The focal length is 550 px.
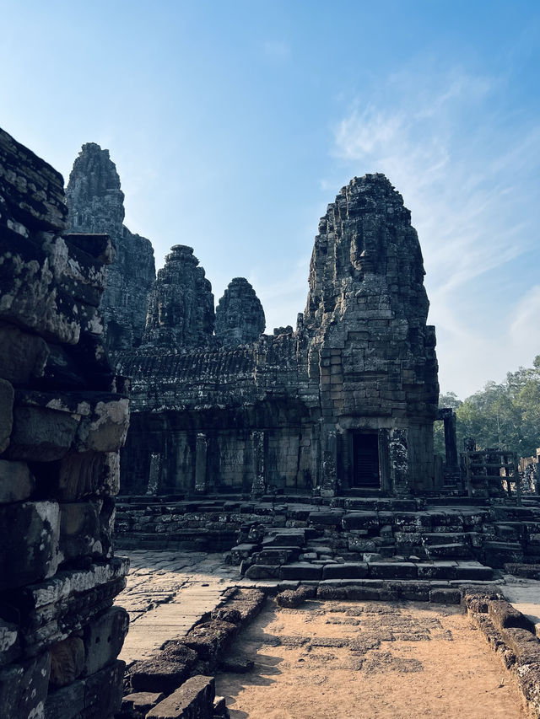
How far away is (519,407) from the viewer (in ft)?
169

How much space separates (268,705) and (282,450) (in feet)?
41.2

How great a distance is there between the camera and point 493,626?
7.10 meters

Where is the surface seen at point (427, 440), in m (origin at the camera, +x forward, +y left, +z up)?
(16.45, -4.74, -2.44)

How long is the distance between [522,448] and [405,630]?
42342 millimetres

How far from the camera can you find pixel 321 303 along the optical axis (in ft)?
57.5

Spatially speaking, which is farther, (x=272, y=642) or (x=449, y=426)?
(x=449, y=426)

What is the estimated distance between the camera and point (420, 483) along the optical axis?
1597 centimetres

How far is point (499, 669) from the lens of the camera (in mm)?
5887

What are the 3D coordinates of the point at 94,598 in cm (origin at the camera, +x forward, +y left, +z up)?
(331, 106, -145)

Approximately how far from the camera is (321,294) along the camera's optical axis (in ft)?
57.7

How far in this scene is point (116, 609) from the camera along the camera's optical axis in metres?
3.61

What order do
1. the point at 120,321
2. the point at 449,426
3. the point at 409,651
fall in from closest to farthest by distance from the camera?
the point at 409,651 → the point at 449,426 → the point at 120,321

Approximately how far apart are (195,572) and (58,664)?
27.5 ft

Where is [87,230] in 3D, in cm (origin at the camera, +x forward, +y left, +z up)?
(3638, 1217, 860)

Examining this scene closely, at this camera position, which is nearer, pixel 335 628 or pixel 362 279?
pixel 335 628

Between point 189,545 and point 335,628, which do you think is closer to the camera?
point 335,628

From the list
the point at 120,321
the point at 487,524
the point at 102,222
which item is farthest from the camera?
the point at 102,222

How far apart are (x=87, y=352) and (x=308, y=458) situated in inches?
561

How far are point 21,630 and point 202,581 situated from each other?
794 centimetres

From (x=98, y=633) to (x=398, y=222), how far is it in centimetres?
1617

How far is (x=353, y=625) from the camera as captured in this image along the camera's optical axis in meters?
7.65

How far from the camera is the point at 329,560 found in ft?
35.6
